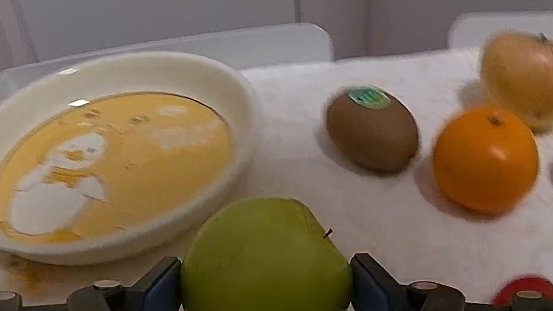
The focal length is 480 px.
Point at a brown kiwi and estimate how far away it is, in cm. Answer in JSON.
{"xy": [371, 130], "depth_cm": 26.4}
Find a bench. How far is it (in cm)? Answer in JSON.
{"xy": [402, 226], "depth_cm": 24.2}
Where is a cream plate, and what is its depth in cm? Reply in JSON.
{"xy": [101, 162], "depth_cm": 29.6}
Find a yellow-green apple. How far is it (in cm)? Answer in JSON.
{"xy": [266, 281], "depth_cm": 12.3}
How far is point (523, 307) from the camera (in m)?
0.087
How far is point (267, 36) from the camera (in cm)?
36.2
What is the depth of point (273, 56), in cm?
37.1
